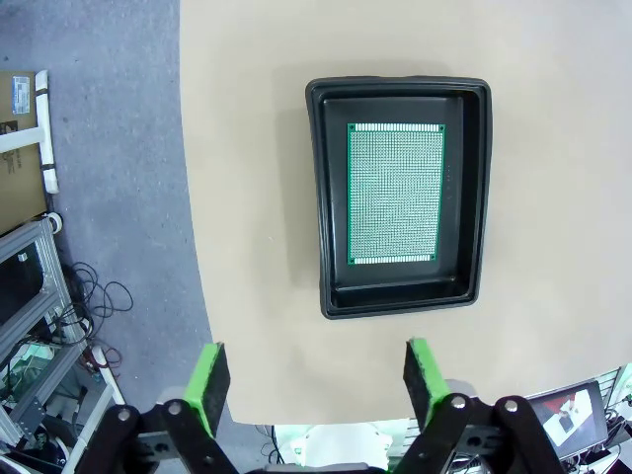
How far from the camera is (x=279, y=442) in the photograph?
23.26 inches

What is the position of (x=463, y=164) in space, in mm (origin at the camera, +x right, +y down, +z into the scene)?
(122, -64, 272)

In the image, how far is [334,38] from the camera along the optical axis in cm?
24.0

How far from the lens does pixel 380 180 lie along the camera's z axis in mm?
281

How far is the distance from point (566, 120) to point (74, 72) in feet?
4.68

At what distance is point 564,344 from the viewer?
0.36 metres

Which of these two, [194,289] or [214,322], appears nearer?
[214,322]

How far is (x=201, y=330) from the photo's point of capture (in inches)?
54.41

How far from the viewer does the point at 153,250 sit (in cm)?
124.9

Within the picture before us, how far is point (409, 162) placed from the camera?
276 millimetres

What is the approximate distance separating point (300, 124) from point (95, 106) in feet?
3.83

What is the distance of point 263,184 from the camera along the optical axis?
0.928 feet

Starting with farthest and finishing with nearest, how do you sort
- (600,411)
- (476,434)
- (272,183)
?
(600,411), (272,183), (476,434)

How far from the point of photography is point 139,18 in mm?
930

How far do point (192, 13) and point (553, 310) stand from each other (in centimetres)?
46.6

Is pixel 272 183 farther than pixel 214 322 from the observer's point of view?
No

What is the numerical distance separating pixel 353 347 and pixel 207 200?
19.8 centimetres

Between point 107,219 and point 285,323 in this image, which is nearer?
point 285,323

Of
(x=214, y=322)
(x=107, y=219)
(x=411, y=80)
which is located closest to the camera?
(x=411, y=80)

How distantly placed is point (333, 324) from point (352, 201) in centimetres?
12.2

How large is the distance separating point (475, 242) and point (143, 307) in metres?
1.39

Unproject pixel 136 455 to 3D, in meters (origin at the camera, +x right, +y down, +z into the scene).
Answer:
(-0.056, 0.067, 0.086)

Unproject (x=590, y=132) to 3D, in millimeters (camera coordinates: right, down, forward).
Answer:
(271, -108, 265)
